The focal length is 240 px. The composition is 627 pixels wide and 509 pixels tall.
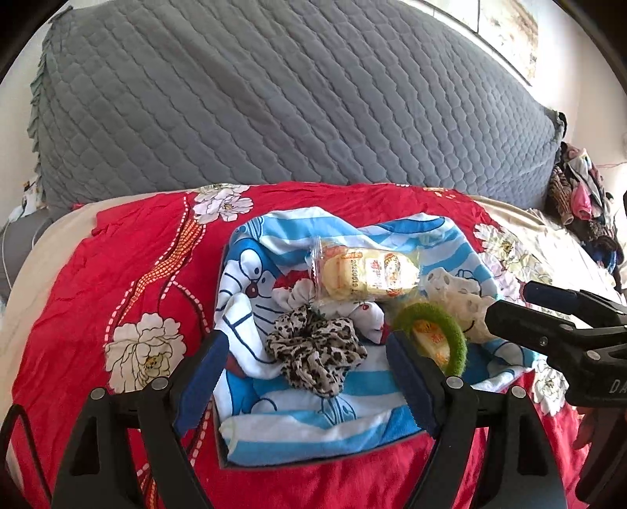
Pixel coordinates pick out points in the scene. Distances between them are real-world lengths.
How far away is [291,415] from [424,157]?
65.2 centimetres

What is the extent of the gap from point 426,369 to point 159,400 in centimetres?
9.7

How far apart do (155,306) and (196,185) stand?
0.331m

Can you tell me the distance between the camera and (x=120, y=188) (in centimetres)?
38.6

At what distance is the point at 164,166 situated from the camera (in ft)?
1.318

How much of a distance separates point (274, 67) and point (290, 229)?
37.3 centimetres

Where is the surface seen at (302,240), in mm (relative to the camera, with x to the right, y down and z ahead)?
(-8, -28, 249)

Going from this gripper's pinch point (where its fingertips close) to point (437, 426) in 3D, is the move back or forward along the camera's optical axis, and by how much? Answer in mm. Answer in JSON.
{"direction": "back", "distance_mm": 75}

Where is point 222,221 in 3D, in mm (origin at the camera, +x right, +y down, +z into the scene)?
(-125, -67, 326)

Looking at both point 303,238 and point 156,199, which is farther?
point 156,199

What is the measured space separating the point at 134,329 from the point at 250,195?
28.7cm

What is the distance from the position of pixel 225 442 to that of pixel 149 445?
0.282ft

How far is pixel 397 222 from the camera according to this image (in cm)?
27.4

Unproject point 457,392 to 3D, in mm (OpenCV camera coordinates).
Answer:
(51, 43, 64)

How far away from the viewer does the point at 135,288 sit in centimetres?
21.2

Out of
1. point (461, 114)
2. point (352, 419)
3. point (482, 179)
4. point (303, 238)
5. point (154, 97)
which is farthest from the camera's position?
point (482, 179)

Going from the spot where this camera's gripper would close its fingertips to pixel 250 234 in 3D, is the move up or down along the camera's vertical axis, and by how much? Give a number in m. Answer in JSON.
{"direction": "up", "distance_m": 0.068}

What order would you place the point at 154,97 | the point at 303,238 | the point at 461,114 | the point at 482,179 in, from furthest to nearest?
the point at 482,179 → the point at 461,114 → the point at 154,97 → the point at 303,238

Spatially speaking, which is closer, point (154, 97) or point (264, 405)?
point (264, 405)

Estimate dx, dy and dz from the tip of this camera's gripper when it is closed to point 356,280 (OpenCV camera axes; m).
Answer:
(0.034, -0.026, 0.047)

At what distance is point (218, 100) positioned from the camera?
0.361 m

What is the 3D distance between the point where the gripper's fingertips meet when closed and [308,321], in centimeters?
7.0

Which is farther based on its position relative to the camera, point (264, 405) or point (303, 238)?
point (303, 238)

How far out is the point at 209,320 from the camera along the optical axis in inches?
8.39

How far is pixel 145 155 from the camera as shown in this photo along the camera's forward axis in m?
0.372

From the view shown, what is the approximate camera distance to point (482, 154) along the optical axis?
0.576m

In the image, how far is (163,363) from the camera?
0.172m
